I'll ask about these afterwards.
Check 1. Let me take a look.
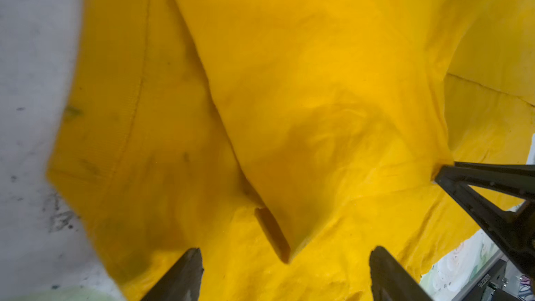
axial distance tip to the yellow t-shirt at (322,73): 0.06 metres
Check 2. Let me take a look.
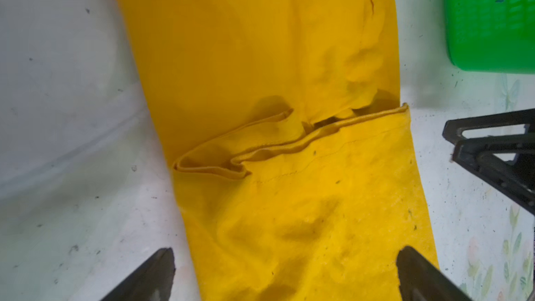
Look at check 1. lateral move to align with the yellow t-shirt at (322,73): Right by 0.02 metres
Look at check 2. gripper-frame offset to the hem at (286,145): Right by 0.00 metres, up by 0.01 metres, forward by 0.07 metres
